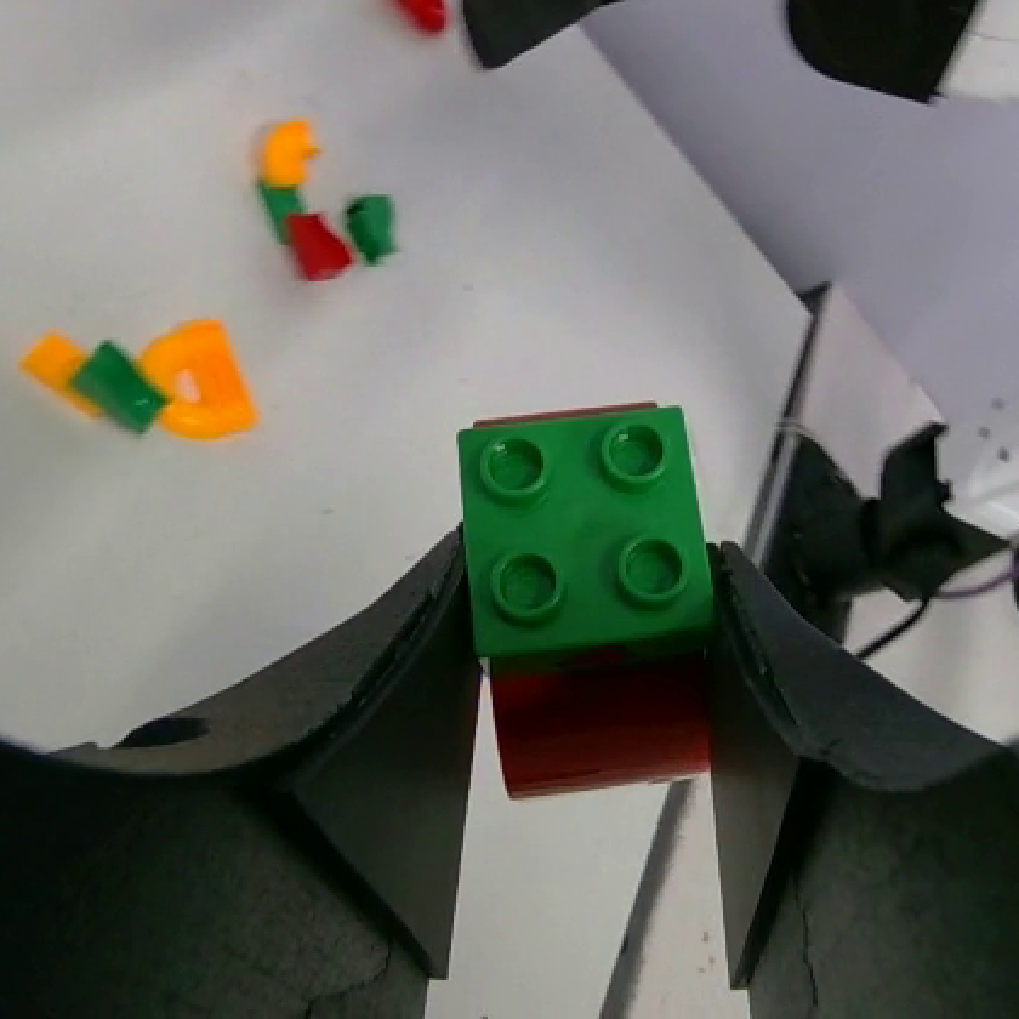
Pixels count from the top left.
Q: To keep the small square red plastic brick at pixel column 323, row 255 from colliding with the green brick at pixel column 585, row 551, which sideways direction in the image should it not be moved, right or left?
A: right
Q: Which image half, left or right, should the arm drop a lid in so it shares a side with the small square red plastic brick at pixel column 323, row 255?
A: left
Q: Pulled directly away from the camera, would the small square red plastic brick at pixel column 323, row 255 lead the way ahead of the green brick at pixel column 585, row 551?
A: yes
